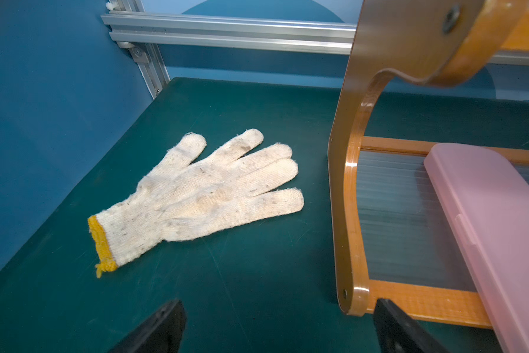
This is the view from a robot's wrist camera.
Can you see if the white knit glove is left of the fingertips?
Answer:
yes
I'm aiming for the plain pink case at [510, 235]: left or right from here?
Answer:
right
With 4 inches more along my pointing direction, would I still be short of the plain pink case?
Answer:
no
